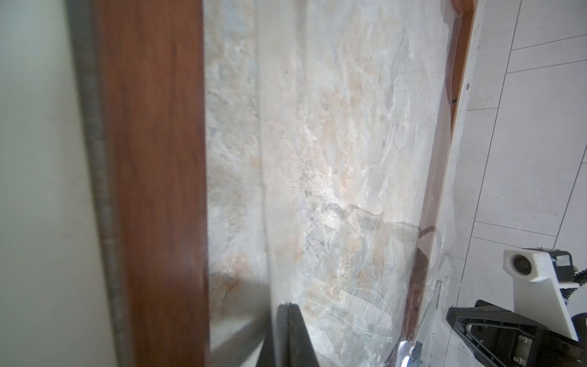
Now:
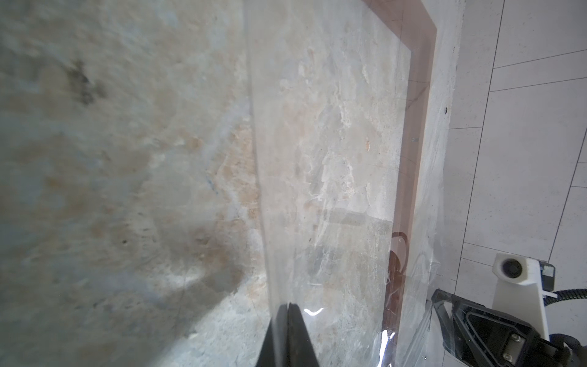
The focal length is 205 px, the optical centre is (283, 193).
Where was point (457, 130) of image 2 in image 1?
[473, 111]
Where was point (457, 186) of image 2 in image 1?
[470, 166]
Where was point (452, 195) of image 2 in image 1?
[464, 176]
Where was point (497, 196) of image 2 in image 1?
[510, 174]
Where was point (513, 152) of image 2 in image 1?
[527, 131]
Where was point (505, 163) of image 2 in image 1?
[519, 142]
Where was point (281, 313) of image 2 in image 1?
on the gripper
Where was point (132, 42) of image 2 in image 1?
out of view
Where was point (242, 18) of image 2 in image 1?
out of view
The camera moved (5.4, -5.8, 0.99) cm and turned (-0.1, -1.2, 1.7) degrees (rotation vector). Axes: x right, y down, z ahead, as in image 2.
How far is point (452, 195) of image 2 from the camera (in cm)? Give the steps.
Same point in image 1: (464, 176)
Lens distortion: small
With the camera's turn undone = (464, 176) rotated by (0.1, 1.2, -1.7) degrees = (471, 170)
Disparity in y = 170 − 195 = -25 px
Pixels from centre = 170 − 193 = -23 px
Depth = (focal length × move down − pixels from centre × move ahead) / disparity = (205 × (-5.8) − (-23) × 0.99) / (-25) = (-1189 − (-22.77)) / (-25) = -1166.23 / (-25) = 46.6 cm
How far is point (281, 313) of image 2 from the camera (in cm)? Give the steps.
Same point in image 1: it moves with the camera, so can't triangulate
Depth ≈ 8.4 cm
